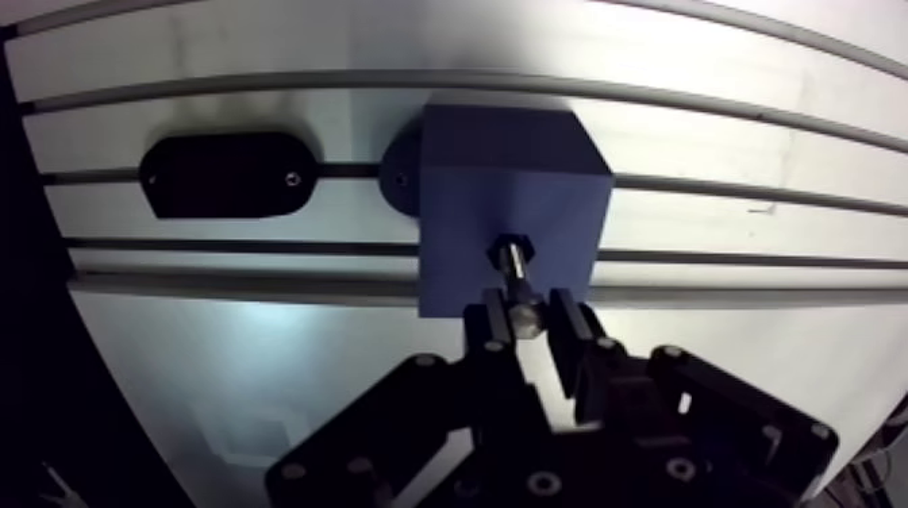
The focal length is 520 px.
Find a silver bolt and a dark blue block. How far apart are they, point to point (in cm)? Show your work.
Silver bolt: at (543, 483), depth ~ 8.0 cm
Dark blue block: at (515, 179), depth ~ 19.1 cm
Gap across the image ~ 6.8 cm
Depth gap = 19.1 - 8.0 = 11.1 cm
Distance = sqrt(gap across the image**2 + depth gap**2) = sqrt(6.8**2 + 11.1**2) = 13.0 cm
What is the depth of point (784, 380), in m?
0.356
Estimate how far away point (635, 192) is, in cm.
27.0
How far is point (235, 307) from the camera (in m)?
0.306
